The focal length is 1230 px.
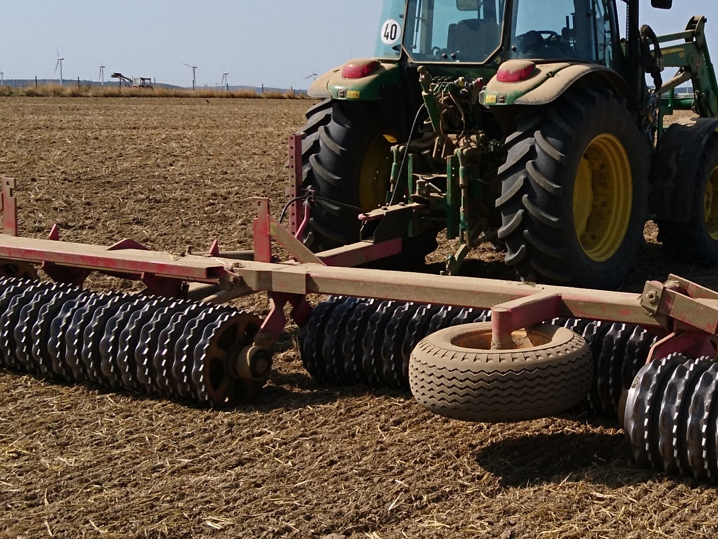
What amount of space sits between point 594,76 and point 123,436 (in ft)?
11.0

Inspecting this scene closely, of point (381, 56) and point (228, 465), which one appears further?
point (381, 56)

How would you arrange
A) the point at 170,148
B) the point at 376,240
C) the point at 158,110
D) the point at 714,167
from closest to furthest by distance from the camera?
the point at 376,240 → the point at 714,167 → the point at 170,148 → the point at 158,110

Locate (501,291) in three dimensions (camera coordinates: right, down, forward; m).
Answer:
(0.56, 0.09, 4.81)

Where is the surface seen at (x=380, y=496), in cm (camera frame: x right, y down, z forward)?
(8, 76, 421)

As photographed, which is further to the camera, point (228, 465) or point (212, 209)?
point (212, 209)

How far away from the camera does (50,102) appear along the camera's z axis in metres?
32.7

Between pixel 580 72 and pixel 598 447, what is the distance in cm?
247

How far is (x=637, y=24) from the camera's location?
7.84m

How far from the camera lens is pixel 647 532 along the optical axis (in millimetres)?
3799

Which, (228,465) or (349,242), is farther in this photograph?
(349,242)

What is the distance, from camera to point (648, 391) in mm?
4260

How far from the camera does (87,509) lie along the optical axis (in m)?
4.16

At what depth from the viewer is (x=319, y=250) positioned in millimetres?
7472

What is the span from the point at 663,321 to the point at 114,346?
238cm

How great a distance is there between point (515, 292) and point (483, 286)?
0.16 m

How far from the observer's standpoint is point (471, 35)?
725 cm

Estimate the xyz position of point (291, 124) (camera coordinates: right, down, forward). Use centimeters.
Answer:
(-130, -293, 2525)

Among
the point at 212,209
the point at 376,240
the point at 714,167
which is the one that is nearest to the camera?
the point at 376,240

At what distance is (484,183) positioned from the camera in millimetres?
6871

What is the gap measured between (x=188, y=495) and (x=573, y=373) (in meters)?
1.36

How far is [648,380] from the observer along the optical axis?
14.1 ft

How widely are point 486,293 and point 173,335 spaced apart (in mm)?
1380
